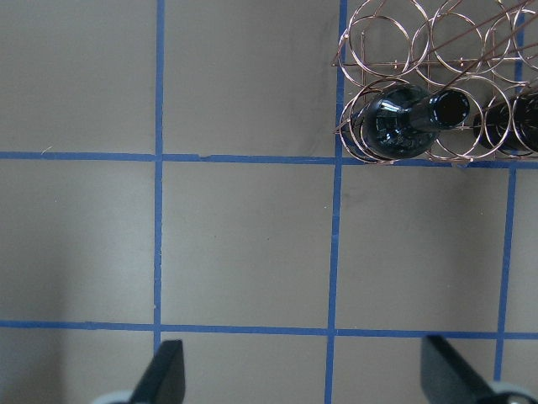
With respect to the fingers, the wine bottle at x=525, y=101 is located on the right.
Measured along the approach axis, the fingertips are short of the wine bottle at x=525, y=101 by 25.3 cm.
